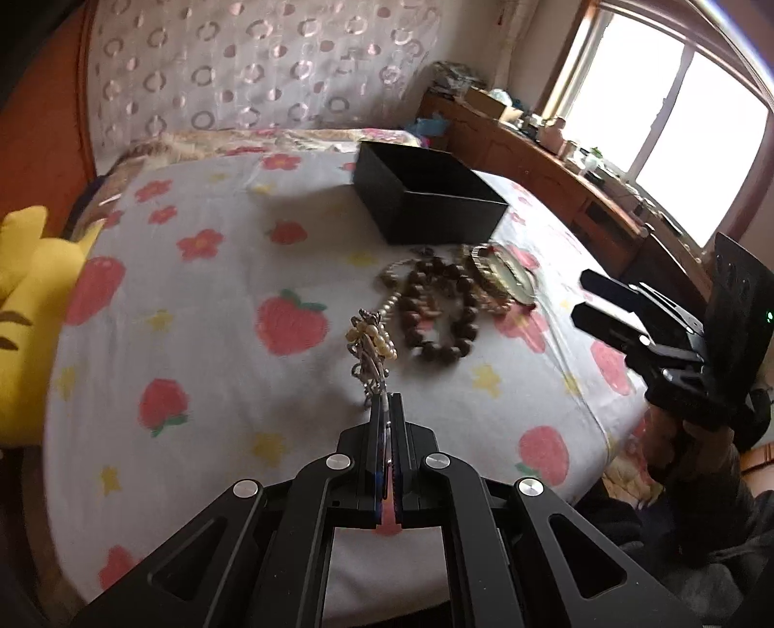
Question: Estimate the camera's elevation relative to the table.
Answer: about 15.9 cm

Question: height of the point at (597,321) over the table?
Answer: about 8.2 cm

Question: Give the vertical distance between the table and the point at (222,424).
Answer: about 0.0 cm

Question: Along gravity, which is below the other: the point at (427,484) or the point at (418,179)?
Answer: the point at (418,179)

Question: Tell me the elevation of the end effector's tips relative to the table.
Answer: about 3.7 cm

